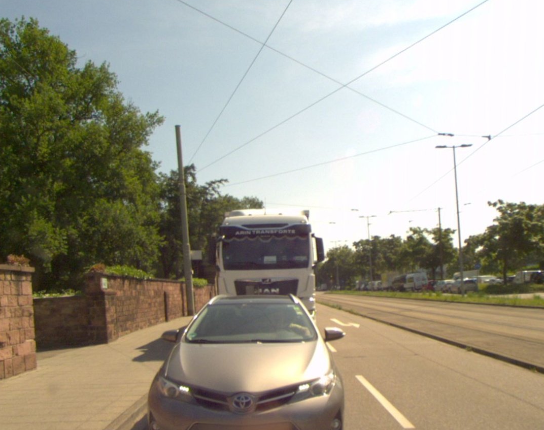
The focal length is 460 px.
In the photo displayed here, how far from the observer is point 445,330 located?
570 inches

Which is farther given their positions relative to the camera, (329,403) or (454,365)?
(454,365)

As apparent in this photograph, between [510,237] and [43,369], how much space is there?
43488 millimetres

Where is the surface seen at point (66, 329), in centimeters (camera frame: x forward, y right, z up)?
(1325, -607, -339)

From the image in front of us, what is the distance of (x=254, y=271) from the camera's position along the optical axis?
1107 cm

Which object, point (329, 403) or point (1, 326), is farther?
point (1, 326)

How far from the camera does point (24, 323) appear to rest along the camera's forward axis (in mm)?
8384

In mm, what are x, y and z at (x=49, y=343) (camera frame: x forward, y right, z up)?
(13200, -6587, -3796)

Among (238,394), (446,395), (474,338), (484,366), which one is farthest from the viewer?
(474,338)

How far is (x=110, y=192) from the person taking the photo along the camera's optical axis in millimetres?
38323

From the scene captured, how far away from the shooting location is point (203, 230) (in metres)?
43.4

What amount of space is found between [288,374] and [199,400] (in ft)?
2.67

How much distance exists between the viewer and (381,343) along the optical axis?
501 inches

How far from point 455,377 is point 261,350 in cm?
460

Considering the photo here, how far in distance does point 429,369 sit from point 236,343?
4748 millimetres

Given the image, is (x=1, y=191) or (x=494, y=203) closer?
(x=1, y=191)

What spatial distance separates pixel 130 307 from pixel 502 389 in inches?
485

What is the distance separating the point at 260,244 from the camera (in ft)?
43.6

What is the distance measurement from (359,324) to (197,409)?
645 inches

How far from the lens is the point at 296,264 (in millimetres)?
11390

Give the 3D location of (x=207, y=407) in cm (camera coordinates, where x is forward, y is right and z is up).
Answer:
(332, -50, -146)

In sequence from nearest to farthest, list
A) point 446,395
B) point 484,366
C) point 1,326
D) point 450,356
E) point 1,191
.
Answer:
point 446,395 → point 1,326 → point 484,366 → point 450,356 → point 1,191

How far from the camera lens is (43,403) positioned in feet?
20.5
